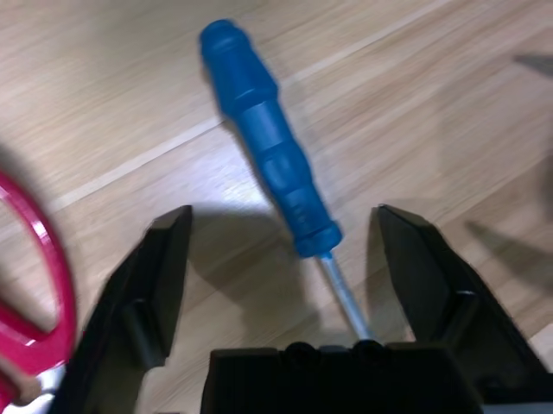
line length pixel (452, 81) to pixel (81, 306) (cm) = 18.6
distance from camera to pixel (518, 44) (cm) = 15.4
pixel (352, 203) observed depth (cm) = 15.0
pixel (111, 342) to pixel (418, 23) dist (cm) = 16.6
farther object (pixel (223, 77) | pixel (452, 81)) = pixel (452, 81)
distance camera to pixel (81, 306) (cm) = 13.8
